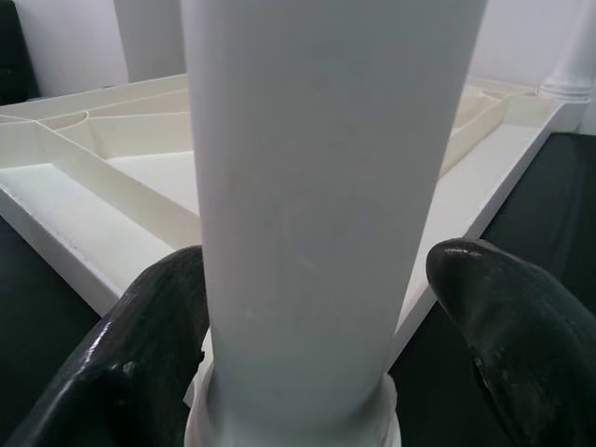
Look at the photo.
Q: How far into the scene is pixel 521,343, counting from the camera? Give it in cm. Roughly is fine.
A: 6 centimeters.
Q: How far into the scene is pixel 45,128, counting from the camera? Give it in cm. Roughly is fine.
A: 24 centimeters.
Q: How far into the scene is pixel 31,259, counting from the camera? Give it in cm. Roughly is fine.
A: 17 centimeters.
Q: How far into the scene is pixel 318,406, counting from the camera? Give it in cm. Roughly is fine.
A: 7 centimeters.
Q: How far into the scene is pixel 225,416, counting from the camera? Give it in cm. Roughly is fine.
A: 7 centimeters.
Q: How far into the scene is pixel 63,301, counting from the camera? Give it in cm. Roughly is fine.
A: 15 centimeters.
